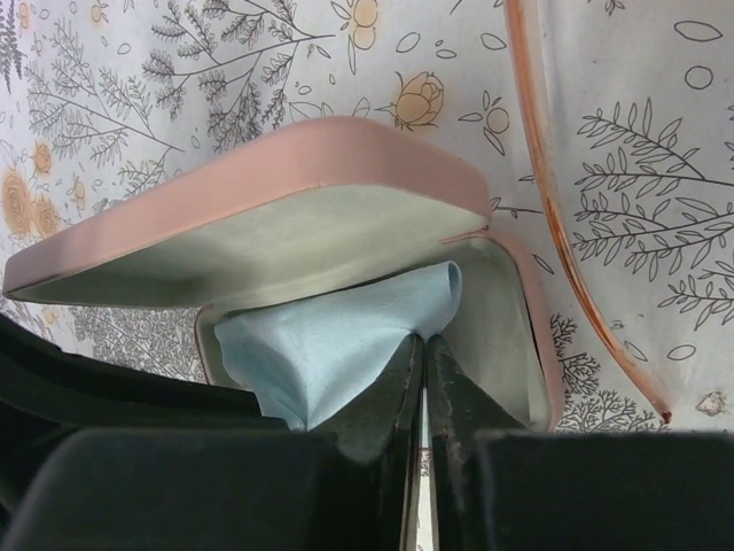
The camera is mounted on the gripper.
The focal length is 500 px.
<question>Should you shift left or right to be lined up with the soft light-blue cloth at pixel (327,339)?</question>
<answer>left</answer>
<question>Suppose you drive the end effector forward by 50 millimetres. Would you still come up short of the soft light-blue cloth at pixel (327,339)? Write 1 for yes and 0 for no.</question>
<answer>0</answer>
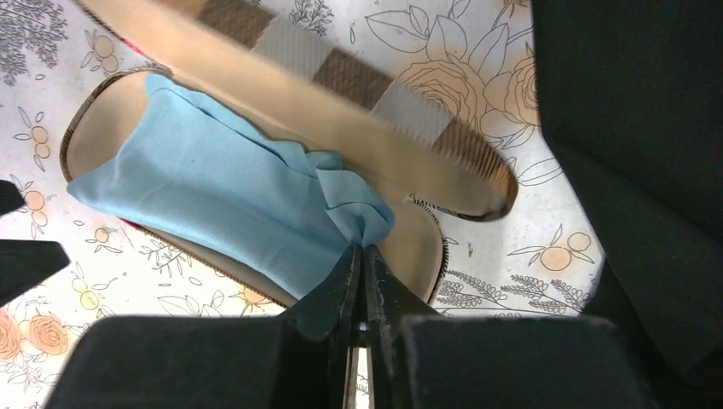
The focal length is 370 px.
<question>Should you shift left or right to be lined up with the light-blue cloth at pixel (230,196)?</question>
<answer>left</answer>
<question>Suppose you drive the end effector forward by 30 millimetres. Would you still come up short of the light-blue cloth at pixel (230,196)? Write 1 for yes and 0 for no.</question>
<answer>0</answer>
